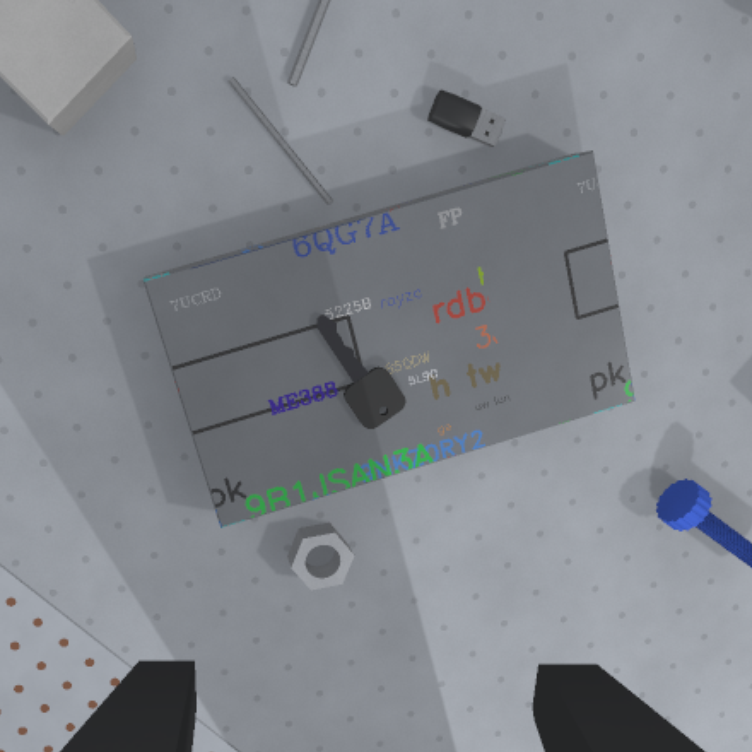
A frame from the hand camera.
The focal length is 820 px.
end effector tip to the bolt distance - 33.7 cm
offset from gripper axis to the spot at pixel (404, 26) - right by 4.0 cm, then up by 9.0 cm
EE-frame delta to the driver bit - left by 1.0 cm, then up by 4.6 cm, then forward by 28.0 cm
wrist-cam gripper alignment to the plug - right by 6.6 cm, then up by 5.5 cm
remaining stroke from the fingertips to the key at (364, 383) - 24.8 cm
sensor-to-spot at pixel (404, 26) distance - 33.8 cm
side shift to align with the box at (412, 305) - right by 4.5 cm
